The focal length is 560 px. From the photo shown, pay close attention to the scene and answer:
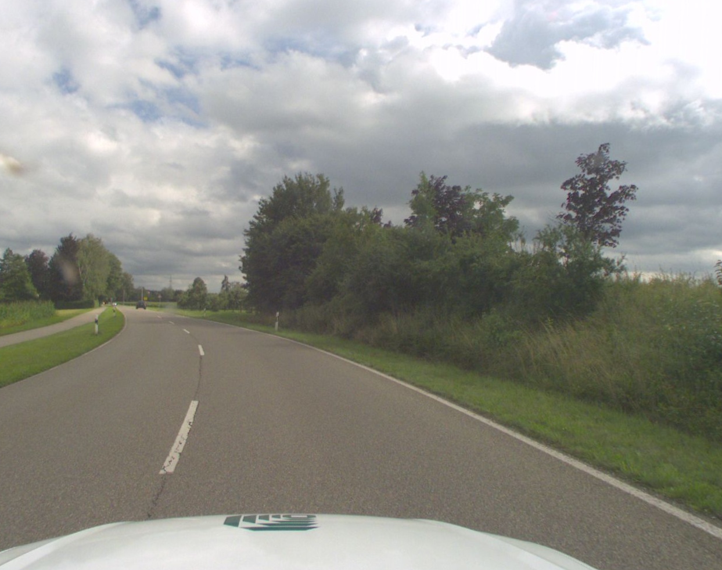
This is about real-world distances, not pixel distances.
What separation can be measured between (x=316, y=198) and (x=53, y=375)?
1360 inches

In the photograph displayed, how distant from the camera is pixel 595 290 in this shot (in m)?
13.5

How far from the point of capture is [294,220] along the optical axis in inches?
1592

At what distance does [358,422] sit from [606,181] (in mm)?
16870

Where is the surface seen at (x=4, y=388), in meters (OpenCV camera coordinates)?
(-6.82, 1.95, 9.72)

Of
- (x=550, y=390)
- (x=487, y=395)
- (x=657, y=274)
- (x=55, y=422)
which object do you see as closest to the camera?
(x=55, y=422)

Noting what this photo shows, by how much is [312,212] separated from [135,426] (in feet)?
112

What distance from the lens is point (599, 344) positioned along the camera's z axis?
1084 centimetres

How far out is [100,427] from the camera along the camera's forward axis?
6.71m

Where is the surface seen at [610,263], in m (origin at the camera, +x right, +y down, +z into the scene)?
(5.15, -0.45, 13.17)

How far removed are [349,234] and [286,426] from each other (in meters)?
21.8

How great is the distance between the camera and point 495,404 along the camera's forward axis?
8158 mm

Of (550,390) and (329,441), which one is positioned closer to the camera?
(329,441)

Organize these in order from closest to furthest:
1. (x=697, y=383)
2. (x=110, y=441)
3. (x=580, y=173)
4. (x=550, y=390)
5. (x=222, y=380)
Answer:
1. (x=110, y=441)
2. (x=697, y=383)
3. (x=550, y=390)
4. (x=222, y=380)
5. (x=580, y=173)

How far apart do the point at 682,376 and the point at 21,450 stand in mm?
8632

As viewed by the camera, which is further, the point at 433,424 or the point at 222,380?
the point at 222,380

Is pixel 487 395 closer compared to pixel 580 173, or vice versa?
pixel 487 395

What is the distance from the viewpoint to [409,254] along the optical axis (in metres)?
20.3

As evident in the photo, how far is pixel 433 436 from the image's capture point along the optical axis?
256 inches

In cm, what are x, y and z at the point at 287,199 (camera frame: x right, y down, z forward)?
(-608, -669, 4455)

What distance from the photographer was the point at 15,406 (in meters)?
8.04

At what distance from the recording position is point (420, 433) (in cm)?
669

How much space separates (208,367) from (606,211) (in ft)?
49.7
